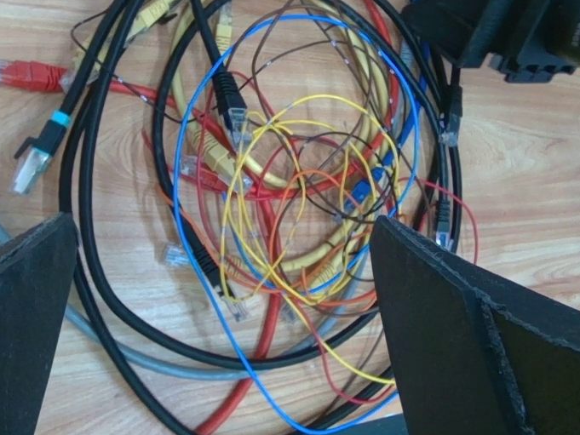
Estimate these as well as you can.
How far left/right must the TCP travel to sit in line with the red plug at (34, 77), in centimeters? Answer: left 9.4 centimeters
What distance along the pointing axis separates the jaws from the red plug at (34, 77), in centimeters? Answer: 12.3 centimeters
